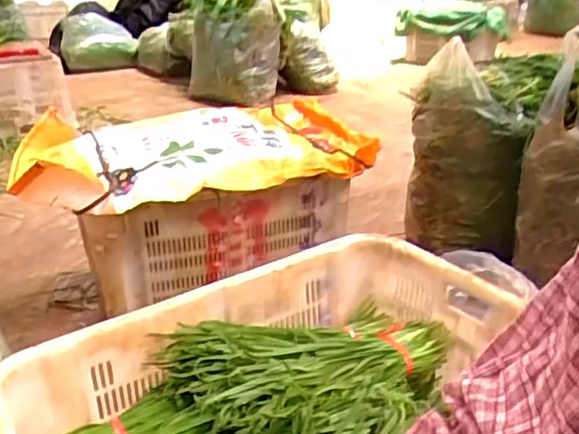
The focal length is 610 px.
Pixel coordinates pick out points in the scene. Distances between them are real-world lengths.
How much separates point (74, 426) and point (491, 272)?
799mm

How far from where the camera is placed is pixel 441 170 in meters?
1.508

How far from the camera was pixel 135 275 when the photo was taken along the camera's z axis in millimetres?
1311

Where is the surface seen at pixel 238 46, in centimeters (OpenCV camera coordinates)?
(-23.9, -80.6, 287.1)

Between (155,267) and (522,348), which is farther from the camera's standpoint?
(155,267)

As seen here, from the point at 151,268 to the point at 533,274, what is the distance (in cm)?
81.4

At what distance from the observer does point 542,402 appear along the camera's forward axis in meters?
0.310

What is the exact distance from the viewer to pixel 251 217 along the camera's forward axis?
132.5cm

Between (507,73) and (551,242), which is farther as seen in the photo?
(507,73)

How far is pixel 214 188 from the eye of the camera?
121.8 centimetres

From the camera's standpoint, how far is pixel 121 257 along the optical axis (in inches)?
50.00

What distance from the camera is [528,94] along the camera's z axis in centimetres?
149.6

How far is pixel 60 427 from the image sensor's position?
0.815 metres

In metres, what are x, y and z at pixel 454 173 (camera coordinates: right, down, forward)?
(0.408, -0.108, 1.502)

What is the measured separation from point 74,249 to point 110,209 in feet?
2.029

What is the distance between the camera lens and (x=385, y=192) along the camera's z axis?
199.0 centimetres

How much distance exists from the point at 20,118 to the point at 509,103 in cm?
201.9

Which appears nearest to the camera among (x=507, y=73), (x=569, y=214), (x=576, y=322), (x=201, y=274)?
(x=576, y=322)

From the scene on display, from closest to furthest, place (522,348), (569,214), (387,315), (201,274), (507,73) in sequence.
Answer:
(522,348) → (387,315) → (569,214) → (201,274) → (507,73)

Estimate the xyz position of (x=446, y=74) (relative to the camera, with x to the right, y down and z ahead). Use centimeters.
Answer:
(38.7, -35.1, 150.1)

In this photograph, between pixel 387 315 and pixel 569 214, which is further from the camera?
pixel 569 214

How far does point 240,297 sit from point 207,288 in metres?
0.059
